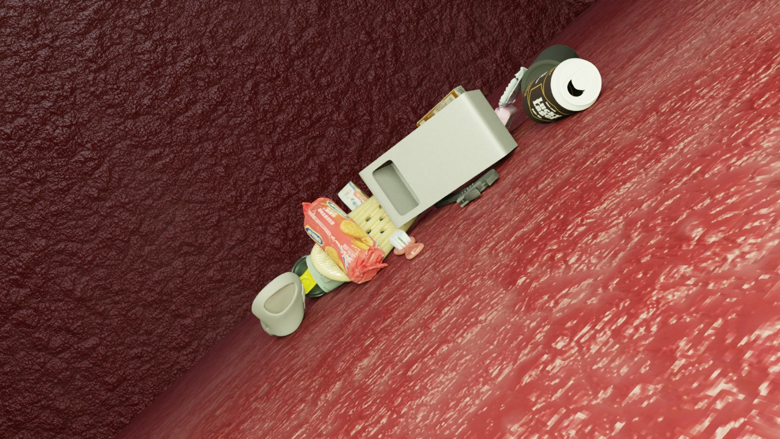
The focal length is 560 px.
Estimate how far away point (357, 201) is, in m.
1.166
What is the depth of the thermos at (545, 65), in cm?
102.6
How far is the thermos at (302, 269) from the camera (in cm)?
128.9
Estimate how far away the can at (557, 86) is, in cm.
81.1
